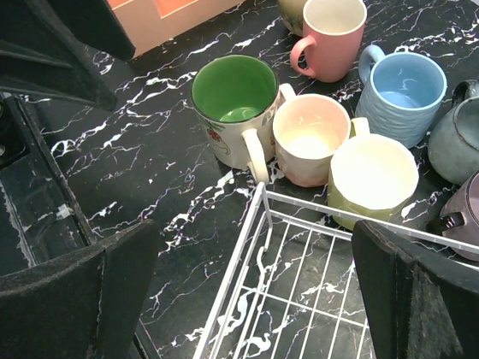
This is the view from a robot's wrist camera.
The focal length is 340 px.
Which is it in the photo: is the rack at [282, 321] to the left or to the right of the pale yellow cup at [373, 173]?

Left

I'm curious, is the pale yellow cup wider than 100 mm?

No

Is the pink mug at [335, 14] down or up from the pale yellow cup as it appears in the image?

Up

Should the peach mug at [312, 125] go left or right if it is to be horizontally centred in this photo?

Left

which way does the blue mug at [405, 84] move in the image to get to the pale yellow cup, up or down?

Down

